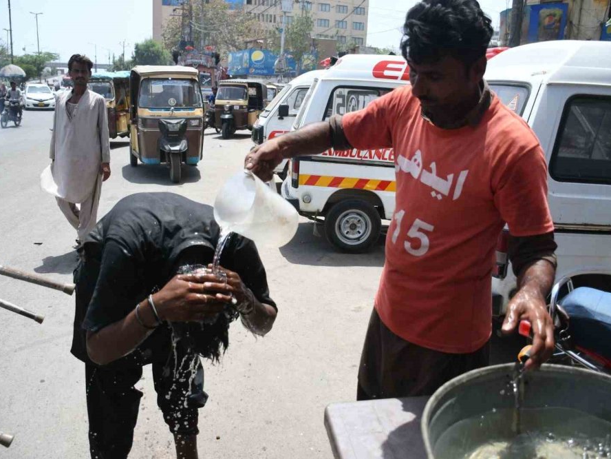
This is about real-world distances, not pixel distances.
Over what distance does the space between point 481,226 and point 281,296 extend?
3.85m

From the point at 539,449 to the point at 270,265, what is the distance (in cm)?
522

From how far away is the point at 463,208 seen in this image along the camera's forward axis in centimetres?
185

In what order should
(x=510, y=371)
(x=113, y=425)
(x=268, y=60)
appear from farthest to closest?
1. (x=268, y=60)
2. (x=113, y=425)
3. (x=510, y=371)

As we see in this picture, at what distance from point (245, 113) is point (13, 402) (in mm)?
18108

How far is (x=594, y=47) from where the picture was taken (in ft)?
12.1

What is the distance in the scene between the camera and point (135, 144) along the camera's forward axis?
1277 cm

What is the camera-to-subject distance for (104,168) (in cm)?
589

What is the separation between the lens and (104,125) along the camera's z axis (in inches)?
231

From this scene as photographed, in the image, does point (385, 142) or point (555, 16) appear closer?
point (385, 142)

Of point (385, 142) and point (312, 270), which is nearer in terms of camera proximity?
point (385, 142)

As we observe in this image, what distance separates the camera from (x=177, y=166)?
1143 centimetres

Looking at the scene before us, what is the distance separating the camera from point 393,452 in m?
1.41

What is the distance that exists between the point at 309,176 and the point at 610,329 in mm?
4531

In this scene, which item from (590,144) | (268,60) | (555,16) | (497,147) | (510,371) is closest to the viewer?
(510,371)

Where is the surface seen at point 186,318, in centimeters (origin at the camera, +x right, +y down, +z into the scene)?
(-35, 26, 163)

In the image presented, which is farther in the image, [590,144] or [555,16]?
[555,16]

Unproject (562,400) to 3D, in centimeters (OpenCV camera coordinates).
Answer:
(69, 46, 148)

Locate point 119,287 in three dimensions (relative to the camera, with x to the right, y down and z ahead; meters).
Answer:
(-0.59, 0.18, 1.76)

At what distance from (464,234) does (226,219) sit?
802mm

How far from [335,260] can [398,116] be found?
472 cm

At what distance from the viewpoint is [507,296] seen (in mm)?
3829

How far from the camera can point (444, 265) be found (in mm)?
1934
